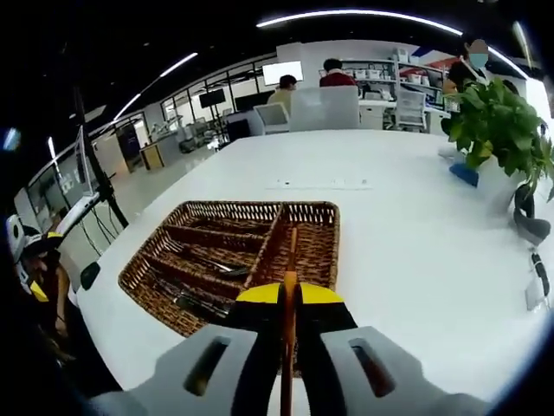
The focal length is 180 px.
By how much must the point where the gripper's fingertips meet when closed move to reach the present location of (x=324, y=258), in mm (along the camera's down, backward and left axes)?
(28, -133, -45)

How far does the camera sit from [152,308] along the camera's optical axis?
0.666ft

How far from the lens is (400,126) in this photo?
218.7 cm

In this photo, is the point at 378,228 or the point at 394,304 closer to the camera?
the point at 394,304

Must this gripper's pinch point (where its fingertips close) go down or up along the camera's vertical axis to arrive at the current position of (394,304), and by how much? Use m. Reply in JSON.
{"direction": "down", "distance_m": 0.079}

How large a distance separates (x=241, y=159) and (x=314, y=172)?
35.0 centimetres

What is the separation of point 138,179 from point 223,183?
5009 mm

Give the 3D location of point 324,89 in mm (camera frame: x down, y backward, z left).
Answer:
(-692, -952, -230)

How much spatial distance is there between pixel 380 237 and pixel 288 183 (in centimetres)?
27.5

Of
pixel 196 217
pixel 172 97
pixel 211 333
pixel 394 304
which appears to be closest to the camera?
pixel 211 333

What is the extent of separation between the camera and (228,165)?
688mm

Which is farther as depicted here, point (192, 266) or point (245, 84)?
point (245, 84)

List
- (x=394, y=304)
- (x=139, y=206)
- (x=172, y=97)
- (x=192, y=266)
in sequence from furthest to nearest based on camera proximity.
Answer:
(x=172, y=97), (x=139, y=206), (x=192, y=266), (x=394, y=304)

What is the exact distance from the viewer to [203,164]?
2.588ft

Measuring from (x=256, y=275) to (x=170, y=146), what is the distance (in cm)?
504.2

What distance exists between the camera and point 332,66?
158.3cm

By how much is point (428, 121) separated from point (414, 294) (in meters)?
2.950

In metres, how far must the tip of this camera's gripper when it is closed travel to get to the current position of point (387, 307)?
0.154

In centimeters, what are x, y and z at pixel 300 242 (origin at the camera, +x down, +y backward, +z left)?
(6.5, -29.6, -2.3)

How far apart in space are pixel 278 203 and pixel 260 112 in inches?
79.75

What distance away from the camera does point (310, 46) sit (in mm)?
3471

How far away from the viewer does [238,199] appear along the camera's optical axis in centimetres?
45.1

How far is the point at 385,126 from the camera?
8.096ft

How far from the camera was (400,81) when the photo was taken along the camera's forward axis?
3064 millimetres

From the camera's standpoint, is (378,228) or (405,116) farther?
(405,116)

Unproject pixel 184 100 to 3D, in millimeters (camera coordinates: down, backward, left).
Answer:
(-3363, -4675, 3370)

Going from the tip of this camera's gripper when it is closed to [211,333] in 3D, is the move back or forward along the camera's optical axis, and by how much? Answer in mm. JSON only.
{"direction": "back", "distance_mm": 73}
